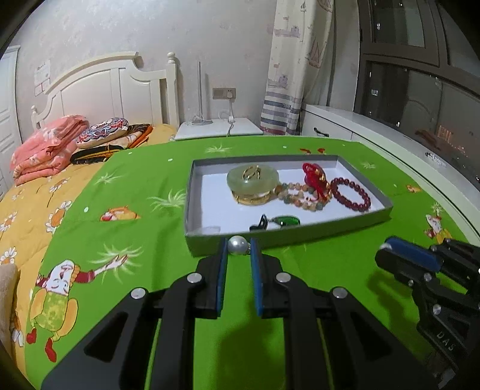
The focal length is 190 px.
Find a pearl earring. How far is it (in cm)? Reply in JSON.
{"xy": [238, 245], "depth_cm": 11.7}
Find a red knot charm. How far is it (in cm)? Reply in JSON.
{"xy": [315, 178], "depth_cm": 25.8}
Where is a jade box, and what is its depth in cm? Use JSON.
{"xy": [253, 183], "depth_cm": 24.4}
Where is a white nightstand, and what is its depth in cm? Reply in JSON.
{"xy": [219, 127], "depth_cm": 111.8}
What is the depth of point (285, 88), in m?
0.965
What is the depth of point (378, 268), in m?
0.161
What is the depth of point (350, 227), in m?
0.203
